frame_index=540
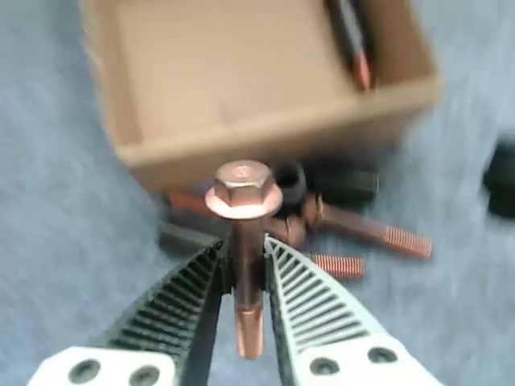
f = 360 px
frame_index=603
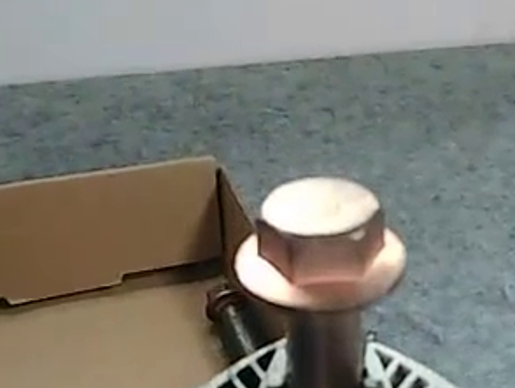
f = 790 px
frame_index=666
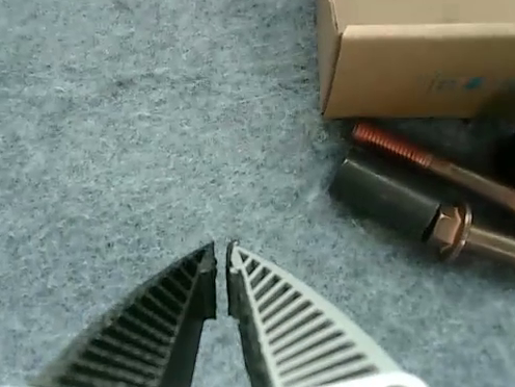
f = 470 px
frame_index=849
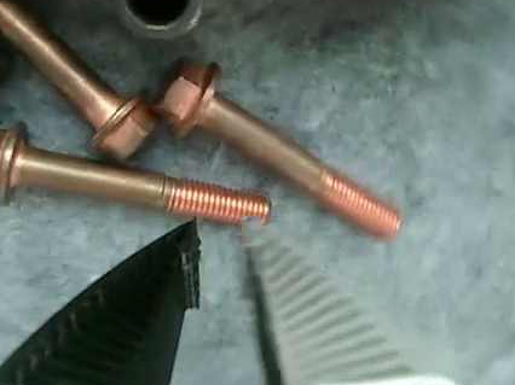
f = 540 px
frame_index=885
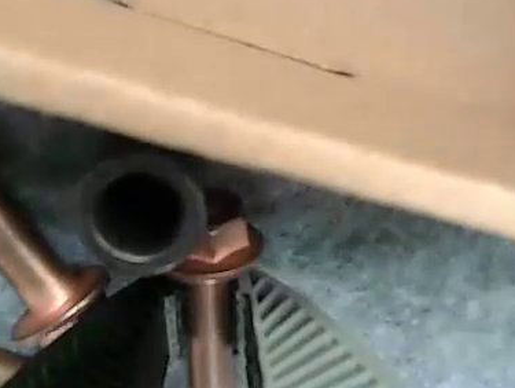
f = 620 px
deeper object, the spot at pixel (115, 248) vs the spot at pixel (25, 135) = The spot at pixel (25, 135).
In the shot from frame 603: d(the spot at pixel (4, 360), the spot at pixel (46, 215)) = 6.3cm.
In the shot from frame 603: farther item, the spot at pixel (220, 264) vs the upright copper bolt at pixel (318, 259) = The spot at pixel (220, 264).
